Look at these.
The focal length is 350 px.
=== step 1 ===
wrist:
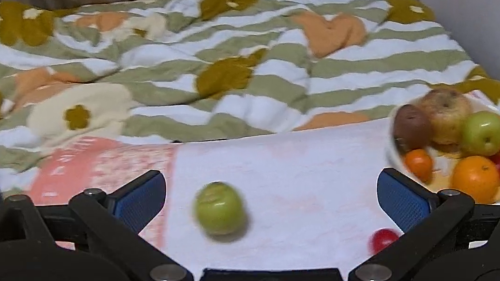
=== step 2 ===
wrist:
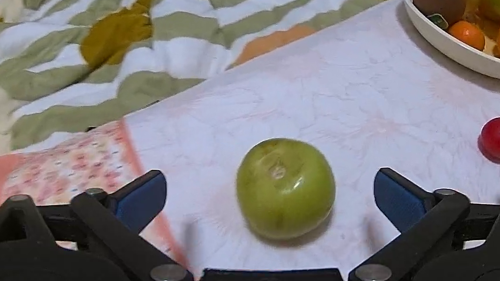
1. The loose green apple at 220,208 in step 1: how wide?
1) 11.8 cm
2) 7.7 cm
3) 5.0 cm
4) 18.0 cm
3
